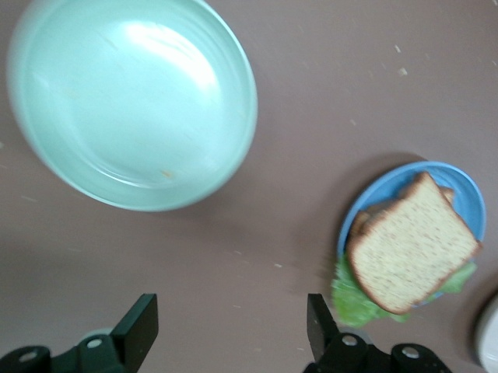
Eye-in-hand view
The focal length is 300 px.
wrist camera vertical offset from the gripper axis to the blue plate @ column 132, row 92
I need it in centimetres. up: 14.1 centimeters
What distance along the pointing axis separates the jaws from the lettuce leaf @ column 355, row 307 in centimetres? 17.8 centimeters
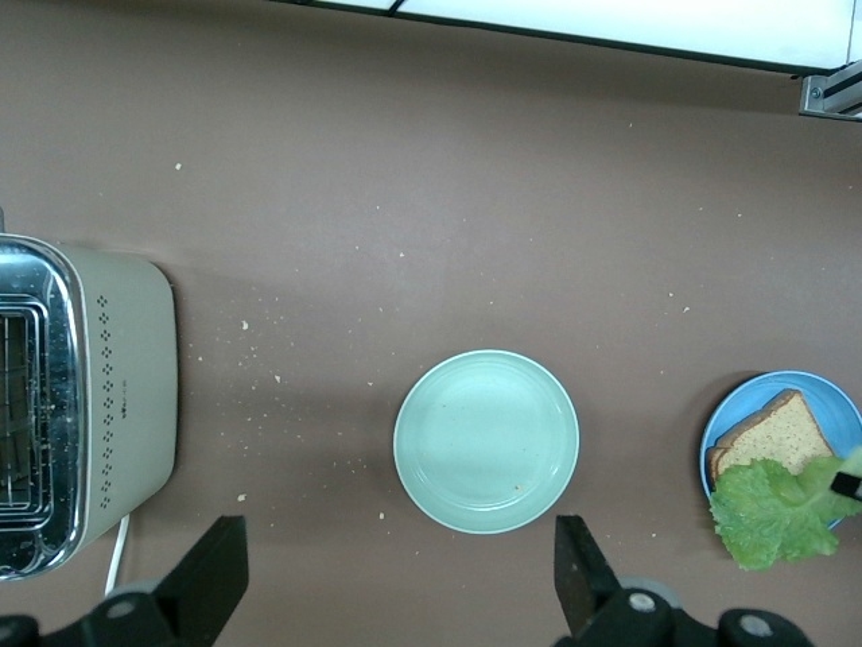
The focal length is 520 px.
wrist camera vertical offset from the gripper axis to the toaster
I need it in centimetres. up: 1.8 centimeters
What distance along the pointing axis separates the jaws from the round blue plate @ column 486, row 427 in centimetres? 39.9 centimeters
